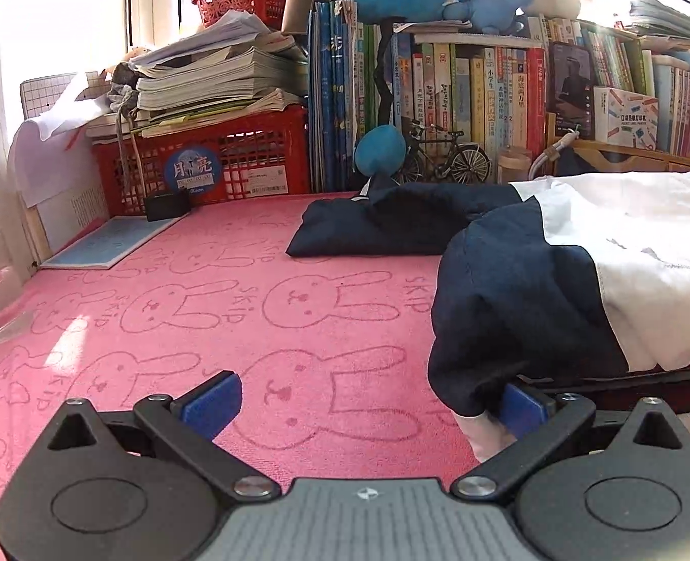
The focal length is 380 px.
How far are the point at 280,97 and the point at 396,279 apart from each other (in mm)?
265

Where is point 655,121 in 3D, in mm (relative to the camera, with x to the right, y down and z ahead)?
(510, -269, 431)

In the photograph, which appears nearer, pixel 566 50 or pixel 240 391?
pixel 240 391

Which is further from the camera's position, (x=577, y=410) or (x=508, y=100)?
(x=508, y=100)

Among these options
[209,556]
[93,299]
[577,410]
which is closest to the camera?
[209,556]

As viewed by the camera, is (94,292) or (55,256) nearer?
(94,292)

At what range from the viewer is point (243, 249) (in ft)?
1.287

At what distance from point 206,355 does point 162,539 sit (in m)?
0.205

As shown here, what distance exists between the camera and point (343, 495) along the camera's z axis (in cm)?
5.8

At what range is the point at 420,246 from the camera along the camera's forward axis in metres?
0.342

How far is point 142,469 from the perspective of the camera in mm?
59

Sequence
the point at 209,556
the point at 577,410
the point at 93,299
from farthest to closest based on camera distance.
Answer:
the point at 93,299
the point at 577,410
the point at 209,556

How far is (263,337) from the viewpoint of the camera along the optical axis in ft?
0.827

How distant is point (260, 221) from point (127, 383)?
29.8 centimetres

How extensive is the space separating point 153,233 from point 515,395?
48.9cm

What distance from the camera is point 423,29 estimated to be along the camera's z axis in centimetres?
46.2

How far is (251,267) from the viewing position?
13.78 inches

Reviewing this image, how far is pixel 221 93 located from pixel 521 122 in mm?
440

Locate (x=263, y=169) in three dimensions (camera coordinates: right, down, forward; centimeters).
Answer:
(-11.9, -16.1, 52.7)

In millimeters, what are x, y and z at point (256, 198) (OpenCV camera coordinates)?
(-131, -121, 544)

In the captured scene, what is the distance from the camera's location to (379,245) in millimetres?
346

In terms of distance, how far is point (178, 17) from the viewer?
62.0 centimetres

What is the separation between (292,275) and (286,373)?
125 mm
